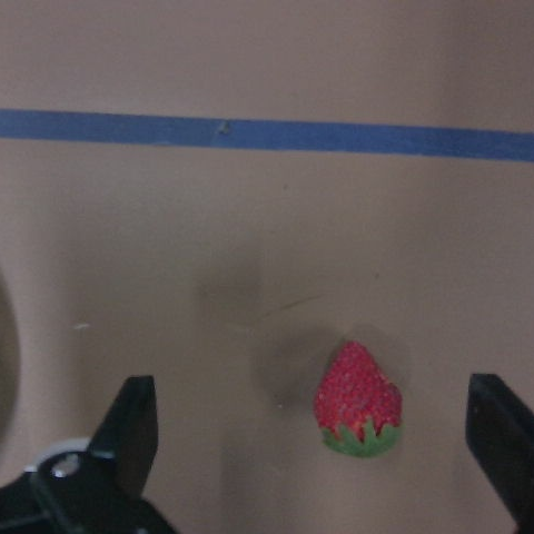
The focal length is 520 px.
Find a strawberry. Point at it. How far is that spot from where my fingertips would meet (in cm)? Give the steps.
Where the fingertips would meet: at (310, 391), depth ≈ 15.9 cm
Strawberry: at (358, 403), depth ≈ 18.3 cm
Ahead = object depth − fingertip depth = 18.3 − 15.9 = 2.4 cm
Right of the fingertips ≈ 1.9 cm
Down from the fingertips ≈ 1.0 cm
Total distance = √(ahead² + right² + down²) = √(2.4² + 1.9² + 1.0²) = 3.2 cm
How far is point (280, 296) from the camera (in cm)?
19.6
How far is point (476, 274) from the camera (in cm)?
19.5
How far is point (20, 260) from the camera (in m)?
0.191
